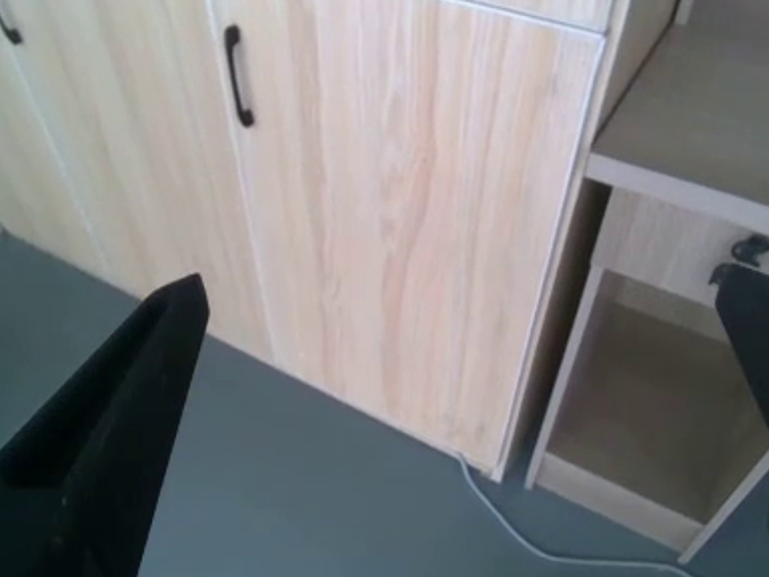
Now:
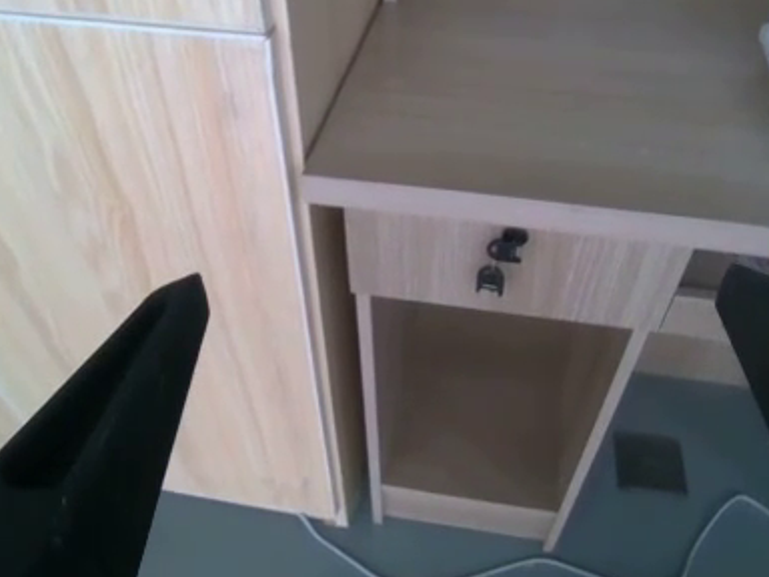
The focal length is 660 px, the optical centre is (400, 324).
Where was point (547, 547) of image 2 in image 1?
[682, 559]
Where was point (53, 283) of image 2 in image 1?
[345, 201]
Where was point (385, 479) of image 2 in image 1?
[549, 447]
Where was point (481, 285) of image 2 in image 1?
[714, 280]
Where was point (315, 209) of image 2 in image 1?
[587, 183]
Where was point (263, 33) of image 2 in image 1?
[602, 32]
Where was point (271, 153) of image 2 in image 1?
[570, 129]
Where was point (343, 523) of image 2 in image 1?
[497, 478]
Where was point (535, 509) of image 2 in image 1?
[684, 516]
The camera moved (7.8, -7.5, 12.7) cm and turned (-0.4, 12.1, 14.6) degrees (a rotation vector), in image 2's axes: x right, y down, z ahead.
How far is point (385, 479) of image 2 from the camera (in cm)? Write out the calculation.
In image 1: (549, 447)
Lens distortion: small
Without the rotation = (549, 447) rotated by (0.4, -12.1, -14.6) degrees = (433, 416)
Disparity in y = 416 - 479 = -63 px
Pixels from centre = 416 - 324 = 92 px
Depth = (focal length × move down - pixels from centre × move ahead) / disparity = (660 × (-7.5) - 92 × 12.7) / (-63) = (-4950 - 1168.4) / (-63) = -6118.4 / (-63) = 97.1 cm
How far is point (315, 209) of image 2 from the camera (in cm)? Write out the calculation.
In image 1: (587, 183)
Lens distortion: small
Without the rotation = (587, 183) rotated by (0.4, -12.1, -14.6) degrees = (404, 159)
Disparity in x = 404 - 315 = 89 px
Pixels from centre = 404 - 400 = 4 px
Depth = (focal length × move right - pixels from centre × move ahead) / disparity = (660 × 7.8 - 4 × 12.7) / 89 = (5148 - 50.8) / 89 = 5097.2 / 89 = 57.3 cm
